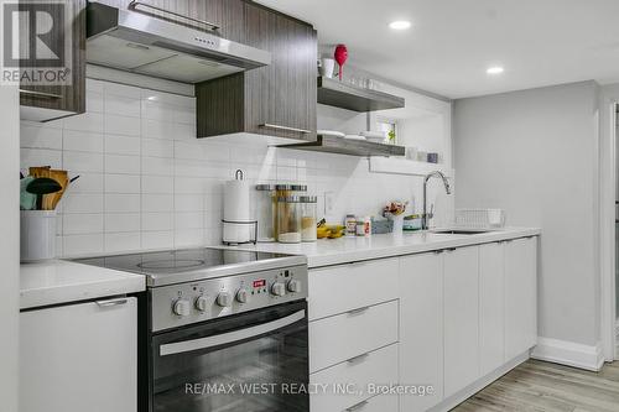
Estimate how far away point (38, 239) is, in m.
1.735
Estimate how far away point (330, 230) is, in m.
3.037
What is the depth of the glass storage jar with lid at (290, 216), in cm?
266.8
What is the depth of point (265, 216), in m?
2.770
